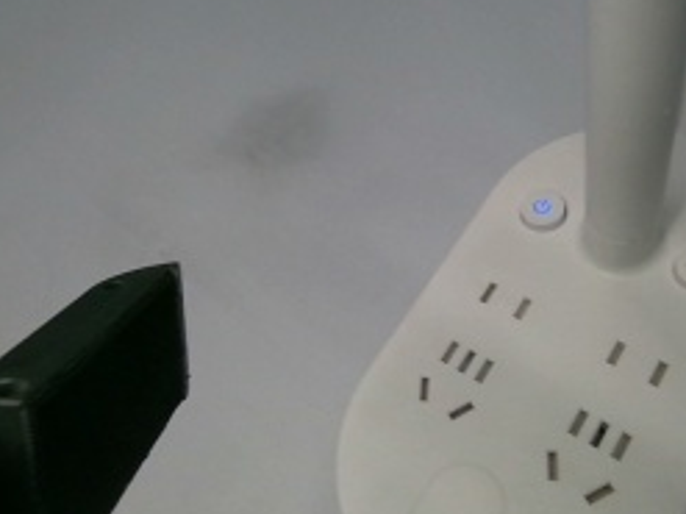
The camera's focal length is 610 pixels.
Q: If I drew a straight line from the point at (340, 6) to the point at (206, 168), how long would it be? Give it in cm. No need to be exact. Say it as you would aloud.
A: thirteen centimetres
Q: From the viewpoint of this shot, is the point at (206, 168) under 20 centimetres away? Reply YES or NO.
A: NO
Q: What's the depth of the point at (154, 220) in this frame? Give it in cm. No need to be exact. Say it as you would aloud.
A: thirty-one centimetres
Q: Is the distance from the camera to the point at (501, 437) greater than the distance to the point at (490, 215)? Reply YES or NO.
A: NO
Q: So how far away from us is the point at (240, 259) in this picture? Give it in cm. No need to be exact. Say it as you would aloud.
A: twenty-eight centimetres
